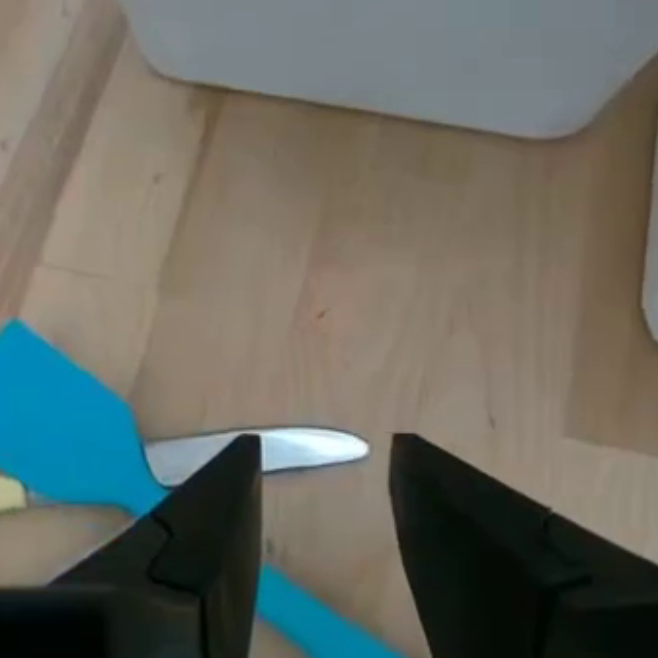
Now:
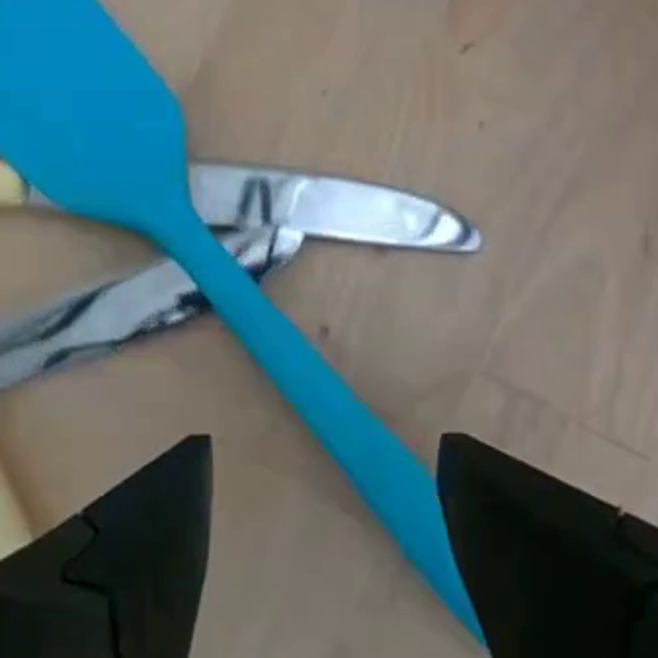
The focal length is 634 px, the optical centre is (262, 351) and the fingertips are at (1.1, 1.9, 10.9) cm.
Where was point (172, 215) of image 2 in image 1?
[136, 488]
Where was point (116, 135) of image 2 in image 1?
[86, 440]
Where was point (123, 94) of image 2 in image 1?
[87, 410]
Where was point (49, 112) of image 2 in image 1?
[35, 434]
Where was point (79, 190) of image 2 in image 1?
[65, 484]
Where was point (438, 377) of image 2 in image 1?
[364, 557]
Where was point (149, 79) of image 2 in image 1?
[101, 392]
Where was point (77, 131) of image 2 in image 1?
[57, 444]
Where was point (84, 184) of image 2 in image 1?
[69, 479]
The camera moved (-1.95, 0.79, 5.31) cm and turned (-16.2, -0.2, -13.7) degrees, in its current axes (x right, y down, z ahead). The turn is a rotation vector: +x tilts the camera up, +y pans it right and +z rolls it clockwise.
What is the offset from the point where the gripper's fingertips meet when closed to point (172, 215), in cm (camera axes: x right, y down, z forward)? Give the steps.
Same point in image 1: (136, 488)
Lens distortion: small
With the camera's turn undone = (136, 488) rotated by (16.2, 0.2, 13.7) degrees = (133, 275)
Parallax in y = 275 - 215 = 60 px
Pixels from centre = 275 - 351 = -76 px
Depth = (focal length × move down - pixels from centre × move ahead) / parallax = (634 × 0.79 - (-76) × 5.31) / 60 = (500.86 - (-403.56)) / 60 = 904.42 / 60 = 15.1 cm
Right of the camera = (x - centre x) × depth / focal length = (172 - 262) × 15.1 / 634 = -2.1 cm
Down from the camera = (y - centre y) × depth / focal length = (215 - 351) × 15.1 / 634 = -3.2 cm
Offset = (right, down, depth) - fingertips = (-2.1, -3.2, 15.1) - (1.1, 1.9, 10.9) = (-3.2, -5.1, 4.2) cm
Would closing now pinch that exact spot? no
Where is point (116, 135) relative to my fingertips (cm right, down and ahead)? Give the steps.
Same point in image 1: (86, 440)
Lens distortion: small
With the camera's turn undone = (86, 440) rotated by (16.2, 0.2, 13.7) degrees = (92, 217)
Parallax in y = 217 - 135 = 82 px
Pixels from centre = 217 - 351 = -134 px
Depth = (focal length × move down - pixels from centre × move ahead) / parallax = (634 × 0.79 - (-134) × 5.31) / 82 = (500.86 - (-711.54)) / 82 = 1212.4 / 82 = 14.8 cm
Right of the camera = (x - centre x) × depth / focal length = (116 - 262) × 14.8 / 634 = -3.4 cm
Down from the camera = (y - centre y) × depth / focal length = (135 - 351) × 14.8 / 634 = -5.0 cm
Offset = (right, down, depth) - fingertips = (-3.4, -5.0, 14.8) - (1.1, 1.9, 10.9) = (-4.5, -6.9, 3.9) cm
Would closing now pinch that exact spot? no
